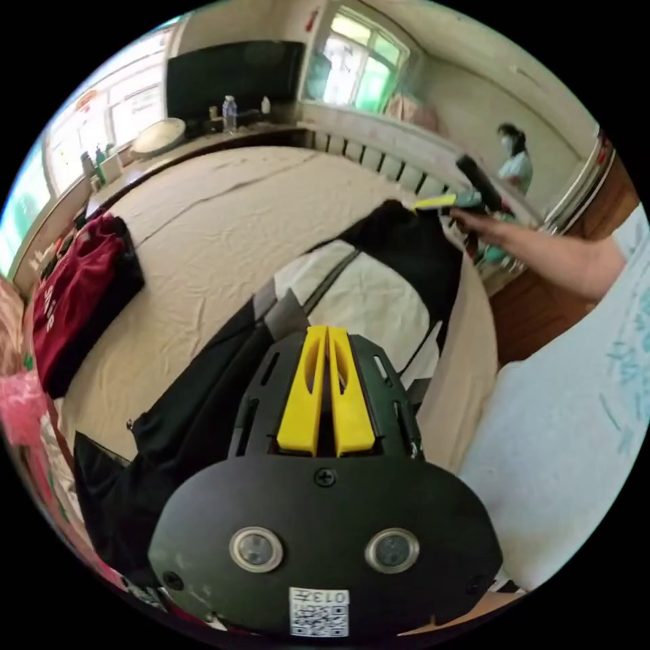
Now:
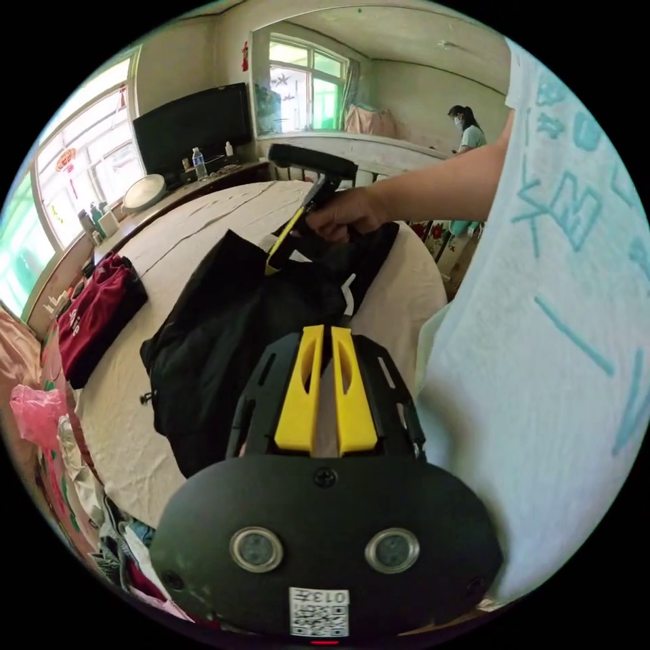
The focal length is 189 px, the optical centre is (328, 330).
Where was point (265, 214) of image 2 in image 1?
[312, 192]
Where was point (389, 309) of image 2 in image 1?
[456, 366]
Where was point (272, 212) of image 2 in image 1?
[320, 191]
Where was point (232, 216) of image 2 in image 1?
[267, 184]
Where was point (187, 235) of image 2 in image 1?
[206, 197]
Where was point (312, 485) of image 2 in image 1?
on the gripper
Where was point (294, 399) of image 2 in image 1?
moved
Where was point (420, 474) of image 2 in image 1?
on the gripper
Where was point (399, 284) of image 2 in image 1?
[464, 334]
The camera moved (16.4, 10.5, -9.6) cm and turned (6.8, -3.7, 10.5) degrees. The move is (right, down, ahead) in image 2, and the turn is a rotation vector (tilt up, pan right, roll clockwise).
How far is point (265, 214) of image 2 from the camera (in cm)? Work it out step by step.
Same point in image 1: (312, 192)
Lens distortion: too large to triangulate
Depth ~ 66.3 cm
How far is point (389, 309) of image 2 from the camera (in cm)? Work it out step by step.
Same point in image 1: (456, 366)
Lens distortion: too large to triangulate
Depth ~ 40.4 cm
